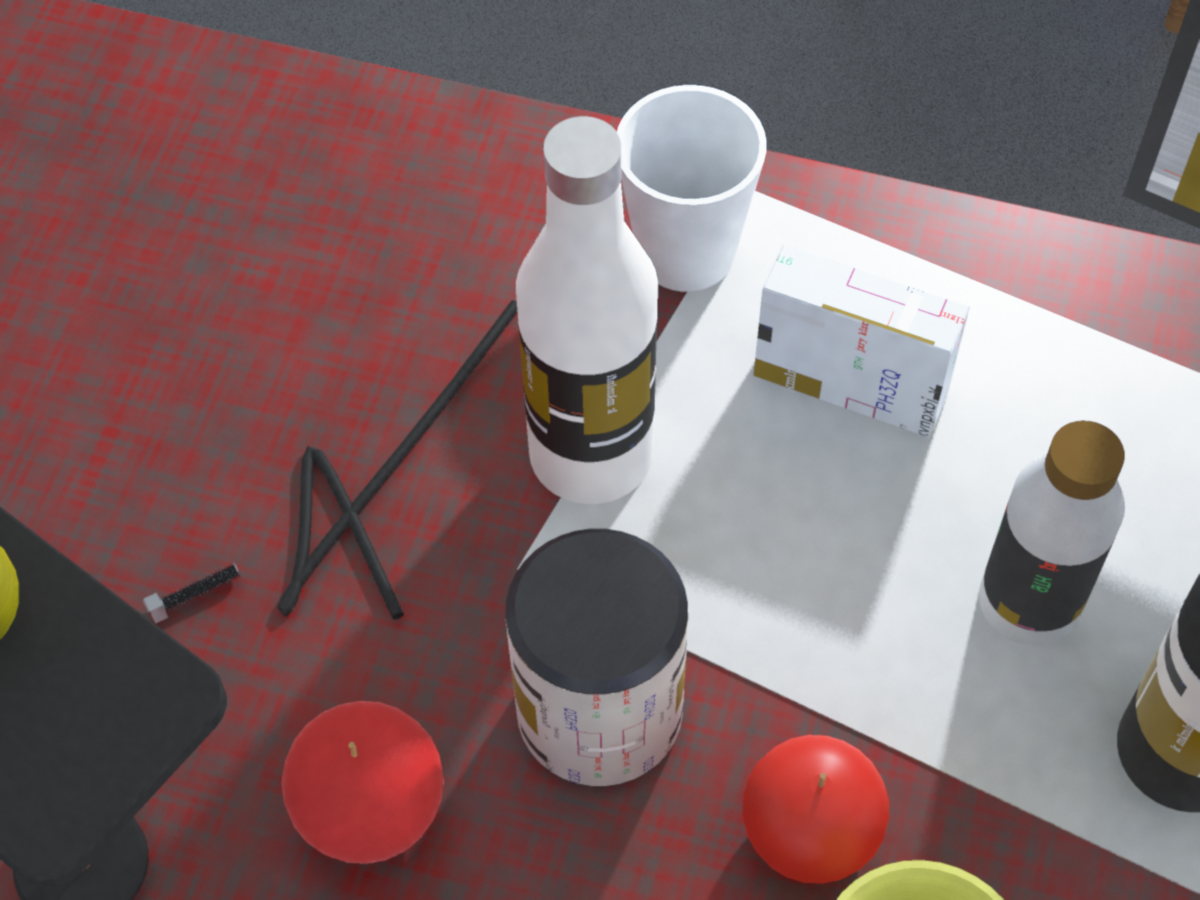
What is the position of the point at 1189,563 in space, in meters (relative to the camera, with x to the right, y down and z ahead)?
(0.274, 0.053, 0.950)

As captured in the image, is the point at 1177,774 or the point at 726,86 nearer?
the point at 1177,774

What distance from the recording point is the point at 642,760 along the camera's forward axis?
88.2cm

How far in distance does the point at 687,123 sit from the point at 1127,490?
0.905 feet

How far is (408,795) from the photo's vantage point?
843mm

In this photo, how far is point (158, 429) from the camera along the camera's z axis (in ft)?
3.262

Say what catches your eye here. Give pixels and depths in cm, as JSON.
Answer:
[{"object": "can", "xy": [598, 655], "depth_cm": 81.1}, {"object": "box", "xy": [858, 339], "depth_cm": 94.1}]

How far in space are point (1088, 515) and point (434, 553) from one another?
30.4 cm

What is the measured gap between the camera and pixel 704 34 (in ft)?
7.711

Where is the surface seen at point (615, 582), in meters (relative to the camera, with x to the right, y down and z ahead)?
(0.006, 0.054, 0.827)

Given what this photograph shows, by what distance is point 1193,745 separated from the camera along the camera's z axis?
2.737 ft

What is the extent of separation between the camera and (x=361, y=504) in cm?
96.6

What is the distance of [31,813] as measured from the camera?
23.79 inches

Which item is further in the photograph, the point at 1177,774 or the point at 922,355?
the point at 922,355

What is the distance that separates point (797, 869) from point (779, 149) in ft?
4.964

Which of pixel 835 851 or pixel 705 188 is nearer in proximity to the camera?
pixel 835 851

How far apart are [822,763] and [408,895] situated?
0.614 ft

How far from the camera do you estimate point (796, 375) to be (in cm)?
98.7
